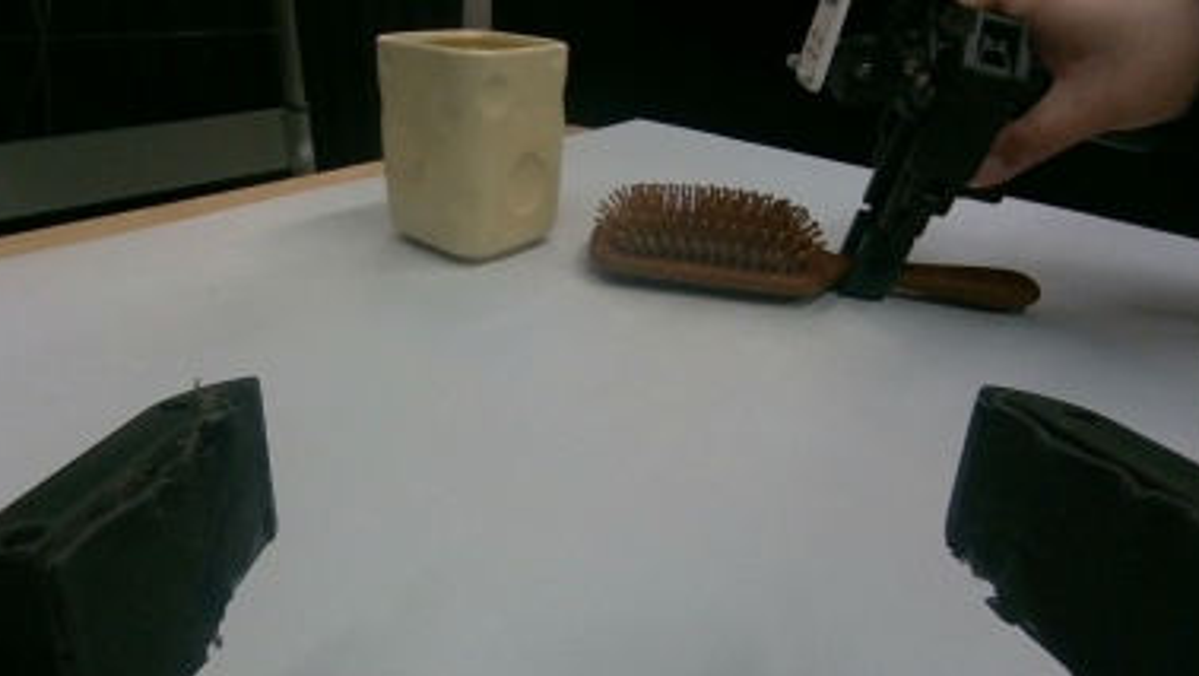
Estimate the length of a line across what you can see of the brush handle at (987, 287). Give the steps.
Physical size ≈ 7.4 cm
Endpoints: (896, 282), (1038, 291)
Size in pixels = √((1038 - 896)² + (291 - 282)²) = 142 px
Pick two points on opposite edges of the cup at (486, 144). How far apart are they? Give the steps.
Physical size ≈ 9.7 cm
Endpoints: (385, 144), (559, 144)
Size in pixels = 559 - 385 = 174 px
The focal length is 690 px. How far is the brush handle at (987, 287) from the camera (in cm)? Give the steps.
Depth = focal length · physical size / size in pixels = 690 · 7.4 / 142 = 36.0 cm
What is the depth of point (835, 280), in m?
0.374
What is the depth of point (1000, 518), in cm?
8.1
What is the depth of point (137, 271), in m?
0.361
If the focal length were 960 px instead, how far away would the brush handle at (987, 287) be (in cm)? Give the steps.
Depth = focal length · physical size / size in pixels = 960 · 7.4 / 142 = 50.0 cm
